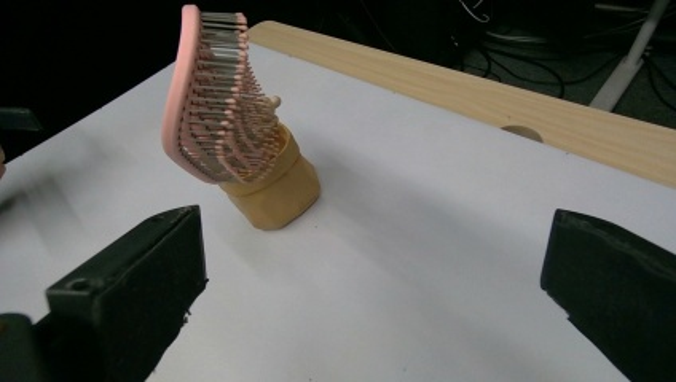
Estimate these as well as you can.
1. camera to pixel (334, 31) longer than camera to pixel (185, 268)? Answer in JSON.
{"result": true}
2. Pixel (185, 268) to pixel (660, 190), how far? In centimeters, please. Round it. Answer in JSON.
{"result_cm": 35}
3. How much farther off is pixel (295, 50) than pixel (334, 366)? In centimeters, please. Round it. Answer in JSON.
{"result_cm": 34}
4. Let me know the depth of pixel (646, 222). In centimeters, please. Round it. Answer in JSON.
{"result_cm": 26}
5. Please tell me whether pixel (660, 190) or pixel (555, 269) is farther from the camera. Answer in JSON.
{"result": "pixel (660, 190)"}
6. How long would a straight line from pixel (555, 269) to pixel (295, 50) be? In centimeters, please. Round it. Answer in JSON.
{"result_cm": 58}
7. Tell me the distance between pixel (334, 31) and pixel (646, 222). In centimeters, please. Round it. Answer in JSON.
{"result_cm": 143}
